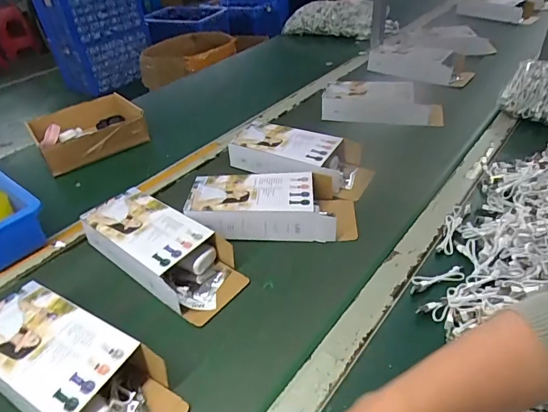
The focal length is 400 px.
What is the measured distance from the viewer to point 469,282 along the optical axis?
0.481 meters

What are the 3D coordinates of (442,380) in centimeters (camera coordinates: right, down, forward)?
(11.7, 12.0, 27.9)

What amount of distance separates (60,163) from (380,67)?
0.789 m

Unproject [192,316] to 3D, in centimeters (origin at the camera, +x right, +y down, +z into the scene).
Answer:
(-10.1, 13.6, 49.8)

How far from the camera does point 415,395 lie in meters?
0.274

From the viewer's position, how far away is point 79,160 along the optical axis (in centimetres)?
81.3

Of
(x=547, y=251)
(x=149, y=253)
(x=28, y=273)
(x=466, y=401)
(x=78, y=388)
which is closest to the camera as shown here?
(x=466, y=401)

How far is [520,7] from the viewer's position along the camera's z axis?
52.16 inches

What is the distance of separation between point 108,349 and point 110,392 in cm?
4.8

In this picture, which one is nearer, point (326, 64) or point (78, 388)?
point (78, 388)

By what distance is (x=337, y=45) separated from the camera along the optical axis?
1248 mm

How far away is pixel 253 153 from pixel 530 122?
1.775 feet

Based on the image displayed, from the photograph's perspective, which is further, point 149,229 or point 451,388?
point 149,229

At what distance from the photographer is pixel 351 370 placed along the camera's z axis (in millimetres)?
426

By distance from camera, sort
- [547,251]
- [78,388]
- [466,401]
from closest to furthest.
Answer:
[466,401], [78,388], [547,251]

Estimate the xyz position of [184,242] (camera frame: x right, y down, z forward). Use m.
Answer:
(-0.120, 0.049, 0.537)

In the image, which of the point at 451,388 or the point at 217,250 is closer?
the point at 451,388

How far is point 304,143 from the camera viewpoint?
27.86 inches

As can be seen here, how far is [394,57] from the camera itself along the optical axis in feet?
3.377

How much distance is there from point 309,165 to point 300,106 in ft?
0.967

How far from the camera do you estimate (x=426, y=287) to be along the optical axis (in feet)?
1.627

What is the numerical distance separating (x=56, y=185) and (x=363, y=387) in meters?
0.657

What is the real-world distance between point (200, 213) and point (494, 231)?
391mm
